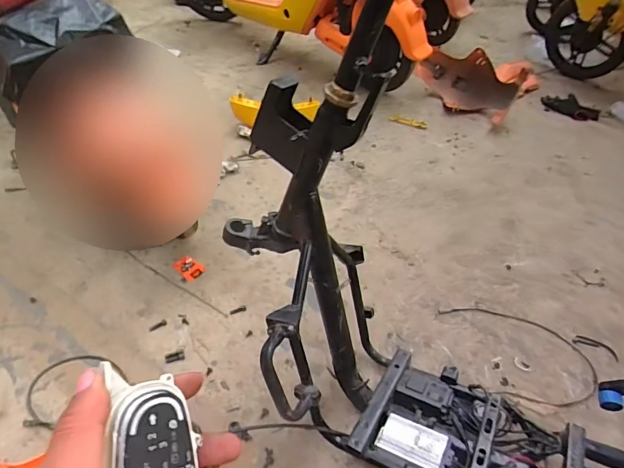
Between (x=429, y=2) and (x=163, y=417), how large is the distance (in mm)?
2334

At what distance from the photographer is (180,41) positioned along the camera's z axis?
2.188 m

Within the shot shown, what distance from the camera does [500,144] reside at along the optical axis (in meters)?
1.519

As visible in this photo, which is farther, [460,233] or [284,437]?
[460,233]

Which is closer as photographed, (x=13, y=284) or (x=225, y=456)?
(x=225, y=456)

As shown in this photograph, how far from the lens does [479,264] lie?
1.115 m

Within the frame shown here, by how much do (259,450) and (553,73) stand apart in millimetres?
2358

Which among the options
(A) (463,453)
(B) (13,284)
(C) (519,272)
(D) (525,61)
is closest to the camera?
(A) (463,453)

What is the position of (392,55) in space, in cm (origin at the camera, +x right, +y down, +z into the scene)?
(32.0, -71.2, 164.4)

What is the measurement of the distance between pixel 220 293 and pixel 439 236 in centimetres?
61.2

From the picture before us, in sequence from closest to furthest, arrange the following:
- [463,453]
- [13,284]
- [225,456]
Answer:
[225,456], [463,453], [13,284]

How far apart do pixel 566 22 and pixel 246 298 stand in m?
2.119

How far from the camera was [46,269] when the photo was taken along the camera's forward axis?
980 mm

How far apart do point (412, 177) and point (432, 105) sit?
565mm

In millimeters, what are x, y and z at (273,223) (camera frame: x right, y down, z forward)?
(-61, -17, 660)

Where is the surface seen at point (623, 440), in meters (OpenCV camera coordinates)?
(0.611, 0.404, 0.808)

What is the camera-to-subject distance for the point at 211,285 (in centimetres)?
98.9

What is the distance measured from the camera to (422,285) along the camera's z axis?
1040 mm

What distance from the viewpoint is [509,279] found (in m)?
1.105

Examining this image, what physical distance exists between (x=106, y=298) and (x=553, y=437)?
93.0 centimetres

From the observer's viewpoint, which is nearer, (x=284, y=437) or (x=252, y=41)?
(x=284, y=437)

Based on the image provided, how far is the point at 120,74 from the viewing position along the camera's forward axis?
0.779 m

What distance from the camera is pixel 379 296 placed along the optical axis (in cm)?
99.0
